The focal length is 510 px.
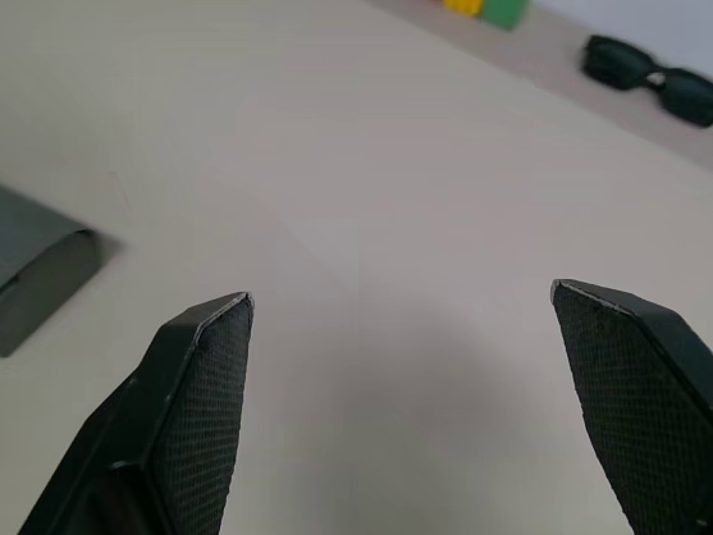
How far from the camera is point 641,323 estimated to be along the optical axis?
7.3cm

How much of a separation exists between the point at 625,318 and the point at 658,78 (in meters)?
0.547

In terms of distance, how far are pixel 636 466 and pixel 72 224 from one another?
0.210 meters

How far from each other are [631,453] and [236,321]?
0.219ft

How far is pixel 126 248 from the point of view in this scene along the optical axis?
0.760 feet

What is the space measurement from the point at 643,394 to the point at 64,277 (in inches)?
8.14

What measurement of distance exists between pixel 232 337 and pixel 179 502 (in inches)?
1.21

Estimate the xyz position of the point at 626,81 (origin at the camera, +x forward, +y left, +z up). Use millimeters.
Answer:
(512, -273, 188)

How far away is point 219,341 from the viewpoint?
0.080m

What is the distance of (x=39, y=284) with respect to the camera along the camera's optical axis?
19.0 centimetres

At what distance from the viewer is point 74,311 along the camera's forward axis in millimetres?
207

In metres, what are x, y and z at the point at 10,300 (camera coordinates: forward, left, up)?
(0.179, 0.125, -0.012)

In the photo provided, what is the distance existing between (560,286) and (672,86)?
508mm

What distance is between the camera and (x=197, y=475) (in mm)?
68

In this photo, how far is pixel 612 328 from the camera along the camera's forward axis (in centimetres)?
7.9

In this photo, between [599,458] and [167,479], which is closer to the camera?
[167,479]

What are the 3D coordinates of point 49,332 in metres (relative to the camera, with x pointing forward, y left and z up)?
(0.199, 0.123, -0.026)

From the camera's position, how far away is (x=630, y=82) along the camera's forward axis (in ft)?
1.687

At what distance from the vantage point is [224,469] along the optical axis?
80 millimetres
